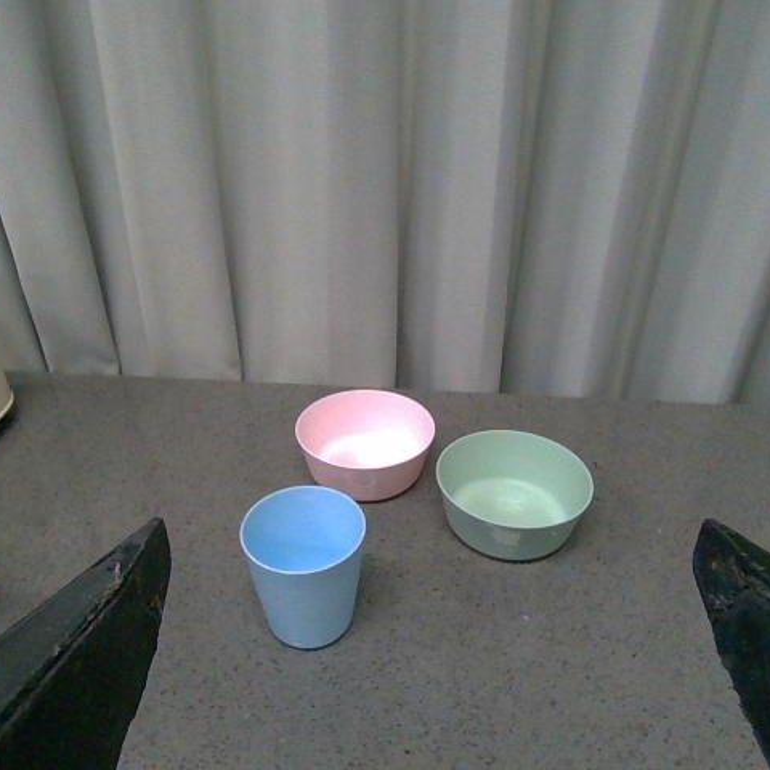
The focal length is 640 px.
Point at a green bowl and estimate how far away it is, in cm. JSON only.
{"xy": [517, 490], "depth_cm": 53.7}
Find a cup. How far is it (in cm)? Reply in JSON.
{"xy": [303, 533], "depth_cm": 43.0}
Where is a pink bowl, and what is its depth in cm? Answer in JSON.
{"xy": [363, 440], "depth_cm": 60.2}
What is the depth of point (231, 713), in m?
0.37
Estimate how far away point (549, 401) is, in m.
0.68
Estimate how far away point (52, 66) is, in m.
0.56
